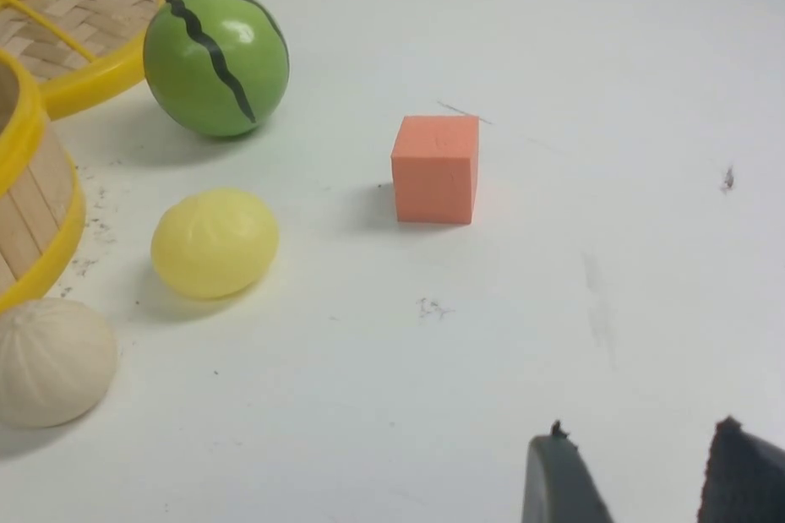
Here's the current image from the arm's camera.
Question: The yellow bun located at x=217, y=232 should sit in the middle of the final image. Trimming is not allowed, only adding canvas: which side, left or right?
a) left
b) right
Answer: a

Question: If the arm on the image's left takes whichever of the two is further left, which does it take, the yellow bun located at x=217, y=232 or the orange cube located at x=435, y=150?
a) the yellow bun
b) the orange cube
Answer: a

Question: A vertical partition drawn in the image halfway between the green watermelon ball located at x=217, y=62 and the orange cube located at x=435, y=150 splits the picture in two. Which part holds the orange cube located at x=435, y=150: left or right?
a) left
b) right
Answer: b

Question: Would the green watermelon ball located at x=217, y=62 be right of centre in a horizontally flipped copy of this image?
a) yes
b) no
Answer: a

